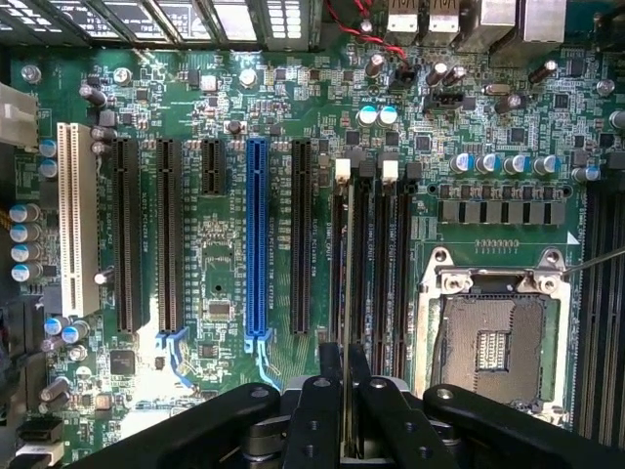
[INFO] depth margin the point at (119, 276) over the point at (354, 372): 5 cm
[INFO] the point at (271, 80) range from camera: 18 cm
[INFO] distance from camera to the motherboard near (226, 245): 19 cm
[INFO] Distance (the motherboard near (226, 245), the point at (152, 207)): 4 cm
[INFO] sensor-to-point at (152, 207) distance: 18 cm
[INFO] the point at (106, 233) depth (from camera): 18 cm
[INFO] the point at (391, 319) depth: 19 cm
